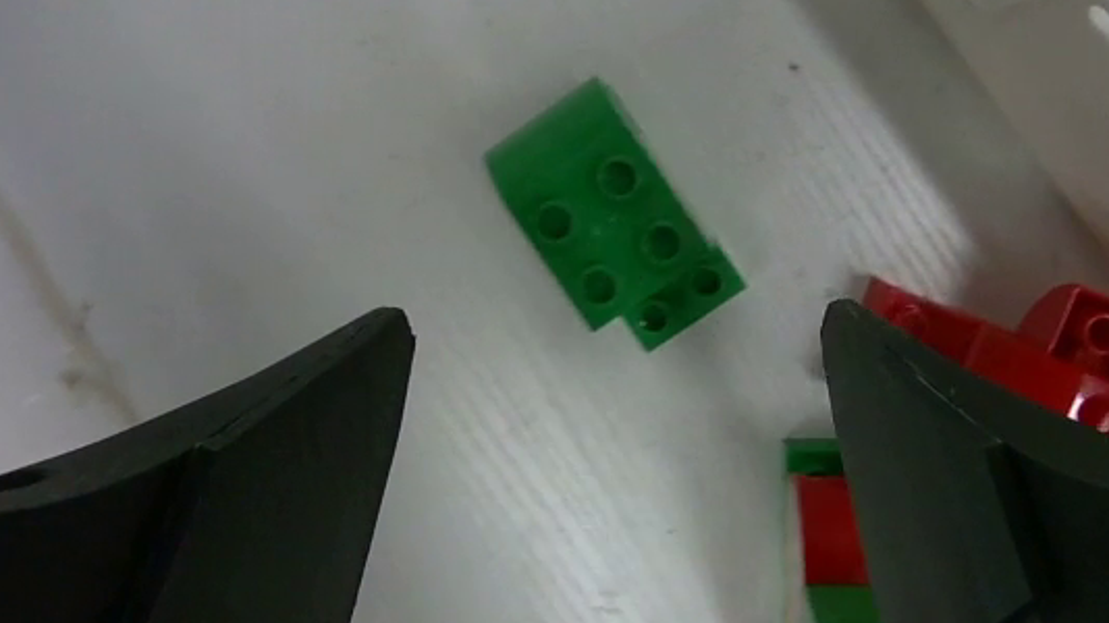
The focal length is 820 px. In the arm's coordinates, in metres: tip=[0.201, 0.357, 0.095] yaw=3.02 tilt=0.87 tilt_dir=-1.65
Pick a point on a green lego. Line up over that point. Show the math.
Green lego: pixel (578, 179)
Spot straight below the gripper: (624, 308)
Offset right in the picture ≈ -0.009 m
Offset up in the picture ≈ 0.027 m
Picture right, in the arm's axes = (cos(yaw), sin(yaw)) = (cos(3.02), sin(3.02)) = (-0.993, 0.121)
Picture up, in the arm's axes = (-sin(yaw), cos(yaw)) = (-0.121, -0.993)
Move = offset right × picture right + offset up × picture up = -0.009 × (-0.993, 0.121) + 0.027 × (-0.121, -0.993) = (0.006, -0.028) m
Goal = tip + move = (0.201, 0.357) + (0.006, -0.028) = (0.207, 0.329) m
Distance to move = √(0.006² + (-0.028)²) = 0.029 m
Already lined up (within 0.02 m)? 0.029 ≥ 0.02, so no
